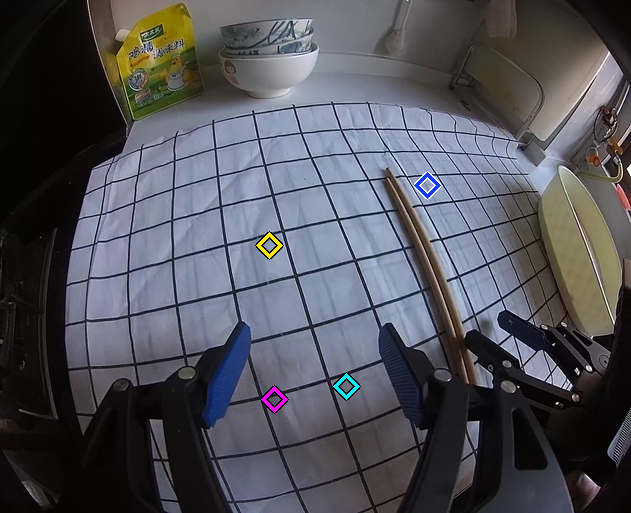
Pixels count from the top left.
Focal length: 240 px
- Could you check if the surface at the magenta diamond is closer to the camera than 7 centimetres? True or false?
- false
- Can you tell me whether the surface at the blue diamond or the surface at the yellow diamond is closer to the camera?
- the surface at the yellow diamond
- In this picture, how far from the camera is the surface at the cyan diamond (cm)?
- 14.9 centimetres
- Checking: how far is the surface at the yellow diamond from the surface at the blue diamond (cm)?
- 17.8 centimetres
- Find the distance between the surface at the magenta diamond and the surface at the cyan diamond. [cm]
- 5.0 centimetres
